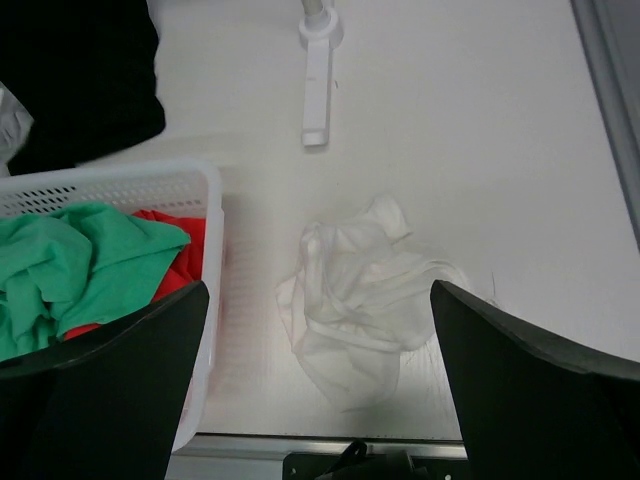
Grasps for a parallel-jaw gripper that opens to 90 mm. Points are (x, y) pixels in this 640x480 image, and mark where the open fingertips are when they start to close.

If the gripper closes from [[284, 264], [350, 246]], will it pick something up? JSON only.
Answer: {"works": true}

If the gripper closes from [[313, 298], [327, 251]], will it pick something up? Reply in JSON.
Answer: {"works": false, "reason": "too_narrow"}

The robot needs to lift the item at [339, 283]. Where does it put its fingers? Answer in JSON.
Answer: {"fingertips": [[297, 283], [343, 265]]}

